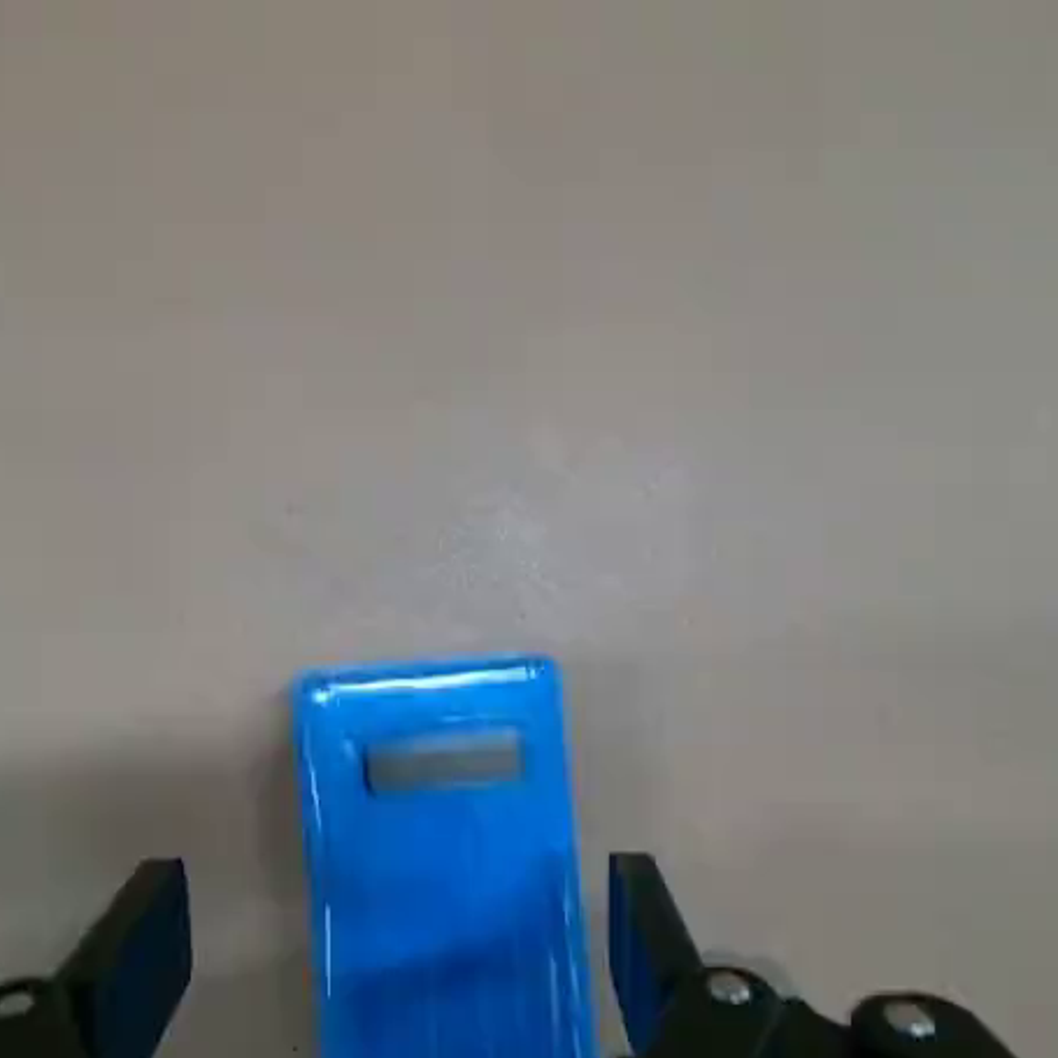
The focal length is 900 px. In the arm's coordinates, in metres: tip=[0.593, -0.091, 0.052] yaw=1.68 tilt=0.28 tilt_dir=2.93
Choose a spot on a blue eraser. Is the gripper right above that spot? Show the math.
Blue eraser: at (447, 884)
Where the gripper would land: (403, 871)
Gap right in the image ≈ 0.009 m
Gap up in the image ≈ -0.002 m
Image right, in the arm's axes = (cos(yaw), sin(yaw)) = (cos(1.68), sin(1.68)) = (-0.109, 0.994)
Image up, in the arm's axes = (-sin(yaw), cos(yaw)) = (-0.994, -0.109)
Move = gap right × image right + gap up × image up = 0.009 × (-0.109, 0.994) + (-0.002) × (-0.994, -0.109) = (0.001, 0.009) m
Target = tip + move = (0.593, -0.091) + (0.001, 0.009) = (0.594, -0.082) m
Distance to move = √(0.001² + 0.009²) = 0.009 m
Lined up (within 0.02 m)? 0.009 < 0.02, so yes
